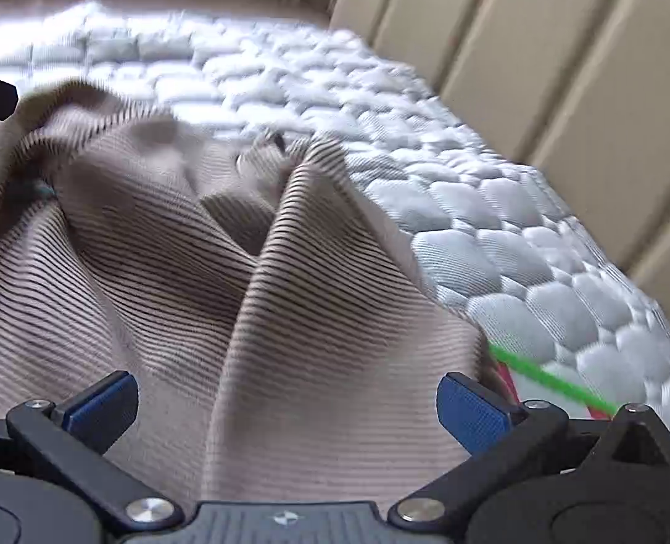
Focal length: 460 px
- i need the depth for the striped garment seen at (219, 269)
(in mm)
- 214 millimeters
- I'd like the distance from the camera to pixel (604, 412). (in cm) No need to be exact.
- 27 centimeters
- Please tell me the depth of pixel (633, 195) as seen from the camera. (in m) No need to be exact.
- 0.42 meters
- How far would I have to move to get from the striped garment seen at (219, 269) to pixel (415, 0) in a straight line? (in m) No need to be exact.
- 0.63 meters
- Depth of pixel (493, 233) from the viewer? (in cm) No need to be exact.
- 40 centimeters
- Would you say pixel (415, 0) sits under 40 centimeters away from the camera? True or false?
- False
